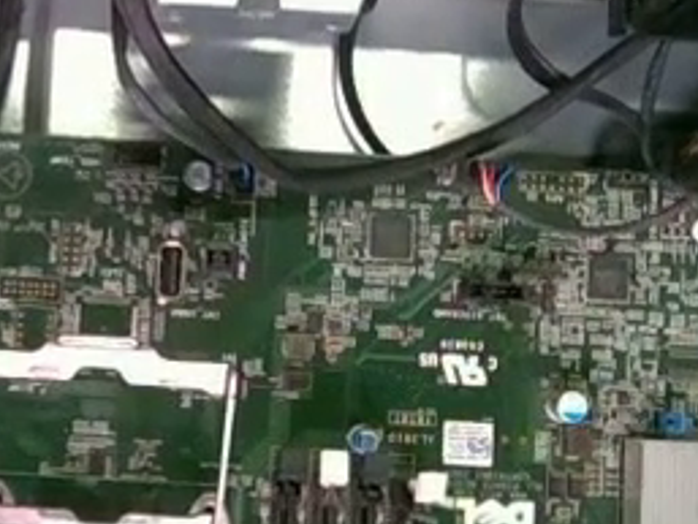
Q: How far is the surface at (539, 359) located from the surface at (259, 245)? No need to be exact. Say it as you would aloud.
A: Eight centimetres.
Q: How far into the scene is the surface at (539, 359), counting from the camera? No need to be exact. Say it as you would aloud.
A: Twenty-nine centimetres.
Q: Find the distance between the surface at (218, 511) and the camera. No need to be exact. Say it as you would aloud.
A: Twenty-seven centimetres.
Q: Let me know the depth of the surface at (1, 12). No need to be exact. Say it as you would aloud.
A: Thirty centimetres.
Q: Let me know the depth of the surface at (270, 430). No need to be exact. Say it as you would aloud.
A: Twenty-eight centimetres.
